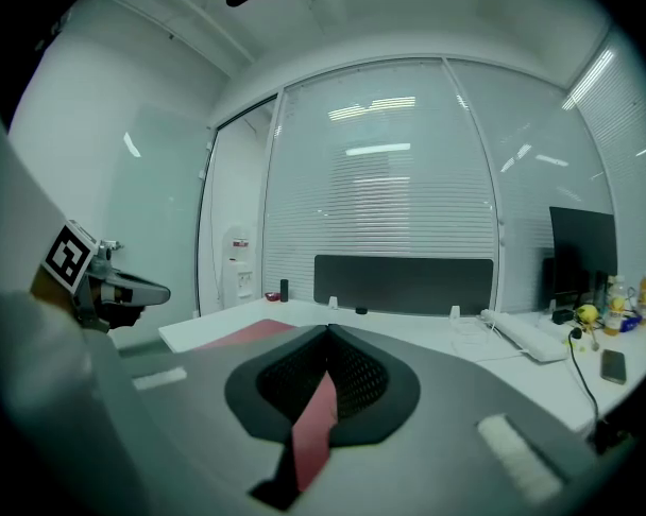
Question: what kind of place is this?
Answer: It looks like an office-type room with glass partitions and blinds.

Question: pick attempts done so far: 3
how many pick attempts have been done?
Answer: 3 attempts

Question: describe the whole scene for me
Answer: A wide fisheye view from a gripper, with its dark textured jaws in the lower middle and a black-and-white marker on a device at the left. Behind it is a white desk with a long dark panel, a dark monitor, a phone, a cable and some bottles at the right. Glass partitions with blinds run along the back, reflecting the ceiling lights.

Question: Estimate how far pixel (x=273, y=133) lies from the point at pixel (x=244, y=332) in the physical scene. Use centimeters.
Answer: 121.5

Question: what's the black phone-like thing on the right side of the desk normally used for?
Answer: calls, messages and apps

